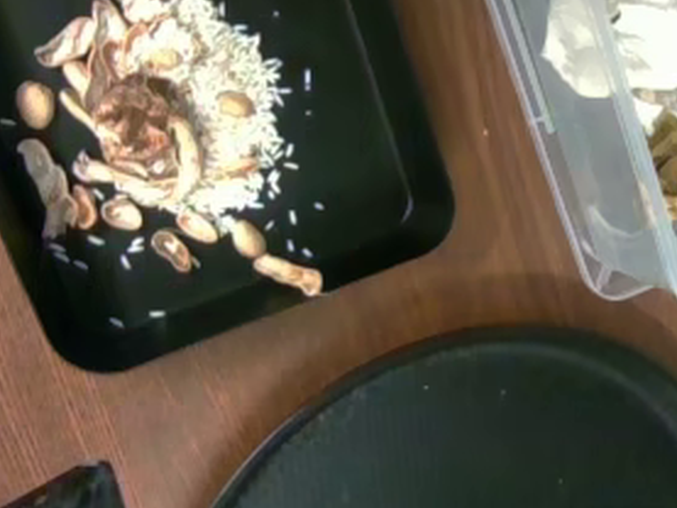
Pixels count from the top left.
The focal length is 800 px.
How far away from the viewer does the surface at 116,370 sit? 39.5 cm, roughly.
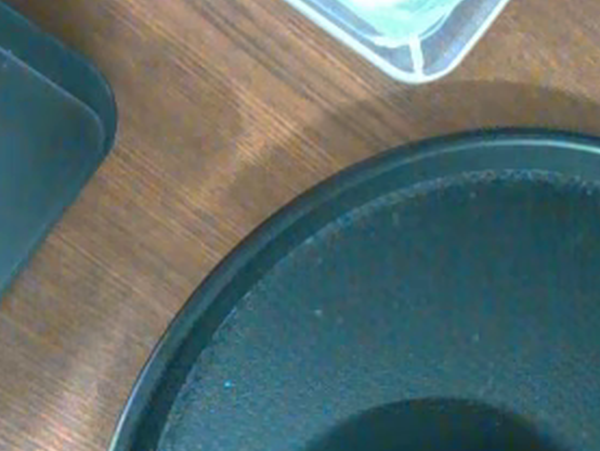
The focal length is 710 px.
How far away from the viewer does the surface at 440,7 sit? 31.0 cm, roughly.
